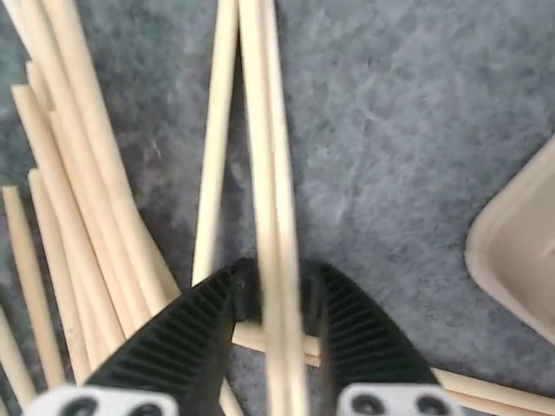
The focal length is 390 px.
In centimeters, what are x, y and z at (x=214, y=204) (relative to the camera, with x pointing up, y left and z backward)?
(0.1, 2.0, -11.1)

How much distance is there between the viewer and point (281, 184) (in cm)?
11.1

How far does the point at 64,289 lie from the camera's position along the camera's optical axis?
0.12 m

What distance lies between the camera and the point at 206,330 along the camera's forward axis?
0.10 m

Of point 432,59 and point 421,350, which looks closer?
point 432,59

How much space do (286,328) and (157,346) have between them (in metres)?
0.04

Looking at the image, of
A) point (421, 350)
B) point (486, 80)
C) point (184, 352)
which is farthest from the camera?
point (421, 350)

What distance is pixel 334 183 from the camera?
0.380 feet

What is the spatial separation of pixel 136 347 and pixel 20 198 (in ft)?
0.20

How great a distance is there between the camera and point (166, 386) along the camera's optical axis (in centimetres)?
8.0

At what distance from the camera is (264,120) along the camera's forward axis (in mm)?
106

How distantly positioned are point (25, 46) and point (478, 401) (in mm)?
177

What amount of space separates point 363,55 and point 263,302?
0.08 metres

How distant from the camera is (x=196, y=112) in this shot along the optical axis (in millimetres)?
109

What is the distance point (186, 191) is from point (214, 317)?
0.04m

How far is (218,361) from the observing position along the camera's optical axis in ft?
0.32

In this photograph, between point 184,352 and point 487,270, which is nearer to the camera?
point 184,352

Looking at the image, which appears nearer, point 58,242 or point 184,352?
point 184,352

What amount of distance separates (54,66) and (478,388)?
0.534 feet

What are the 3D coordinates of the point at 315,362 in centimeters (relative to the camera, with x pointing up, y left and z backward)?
(-4.9, -0.9, -12.5)

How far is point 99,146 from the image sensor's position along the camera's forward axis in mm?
104

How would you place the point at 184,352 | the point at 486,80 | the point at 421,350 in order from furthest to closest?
the point at 421,350 > the point at 486,80 > the point at 184,352

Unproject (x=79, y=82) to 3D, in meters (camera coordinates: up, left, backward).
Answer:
(0.032, 0.053, -0.101)
